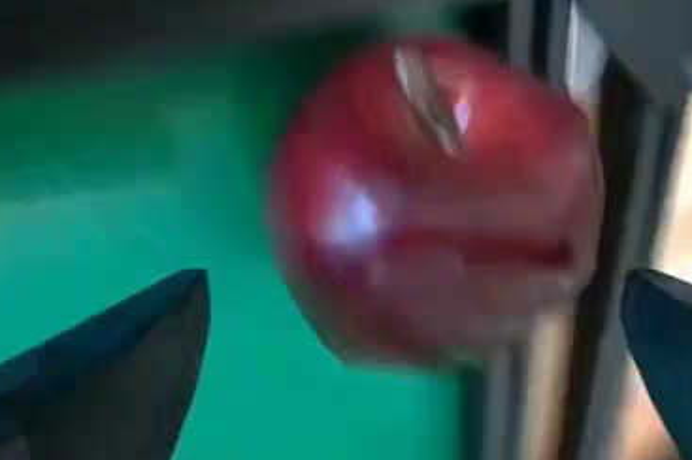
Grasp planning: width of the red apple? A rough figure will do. 7cm
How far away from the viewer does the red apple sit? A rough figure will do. 11cm
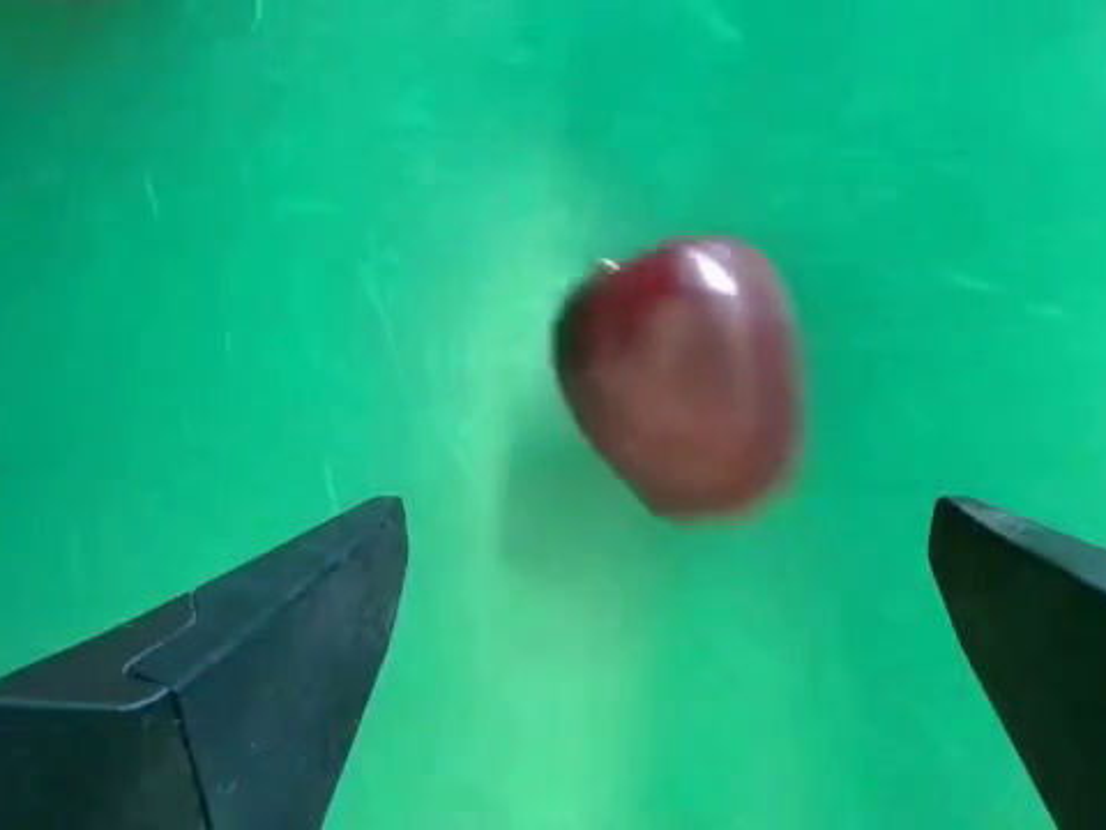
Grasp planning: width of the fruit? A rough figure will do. 6cm
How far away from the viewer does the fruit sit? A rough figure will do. 18cm
